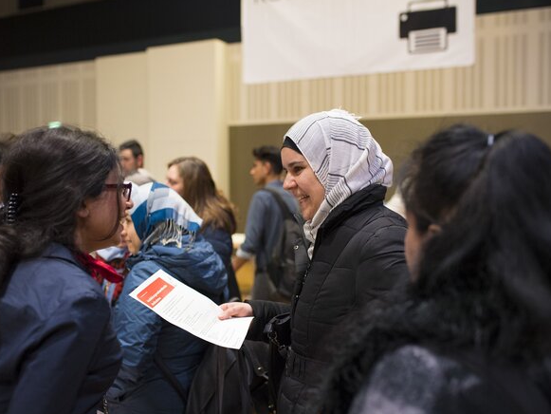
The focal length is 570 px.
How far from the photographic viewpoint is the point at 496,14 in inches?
192

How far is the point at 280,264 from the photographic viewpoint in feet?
13.1

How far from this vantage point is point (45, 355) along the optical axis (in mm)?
1077

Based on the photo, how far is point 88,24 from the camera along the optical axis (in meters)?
6.55

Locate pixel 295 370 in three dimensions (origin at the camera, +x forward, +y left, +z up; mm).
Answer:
(1599, -55, -455)

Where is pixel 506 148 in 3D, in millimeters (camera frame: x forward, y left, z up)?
(790, -316, 80)

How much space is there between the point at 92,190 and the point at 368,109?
14.2 ft

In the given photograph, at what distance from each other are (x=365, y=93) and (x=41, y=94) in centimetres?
393

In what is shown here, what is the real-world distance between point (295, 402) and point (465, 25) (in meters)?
3.09

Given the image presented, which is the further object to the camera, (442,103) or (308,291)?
(442,103)

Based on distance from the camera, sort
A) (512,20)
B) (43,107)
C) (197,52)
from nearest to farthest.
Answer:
(512,20) → (197,52) → (43,107)

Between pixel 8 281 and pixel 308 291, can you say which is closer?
pixel 8 281

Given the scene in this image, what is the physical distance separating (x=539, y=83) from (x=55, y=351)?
4.67 meters

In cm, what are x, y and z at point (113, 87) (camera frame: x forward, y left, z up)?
(627, 178, 131)

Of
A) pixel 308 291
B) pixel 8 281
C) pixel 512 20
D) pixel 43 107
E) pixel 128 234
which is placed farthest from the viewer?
pixel 43 107

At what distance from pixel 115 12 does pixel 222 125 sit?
6.32 feet

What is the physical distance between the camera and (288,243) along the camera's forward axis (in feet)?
13.1

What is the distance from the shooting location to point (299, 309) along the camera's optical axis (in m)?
1.59

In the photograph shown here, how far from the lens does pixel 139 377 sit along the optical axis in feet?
6.48

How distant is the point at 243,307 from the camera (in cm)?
186

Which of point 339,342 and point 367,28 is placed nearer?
point 339,342

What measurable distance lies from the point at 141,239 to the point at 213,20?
4.18 metres

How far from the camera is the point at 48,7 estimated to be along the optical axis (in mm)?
6712
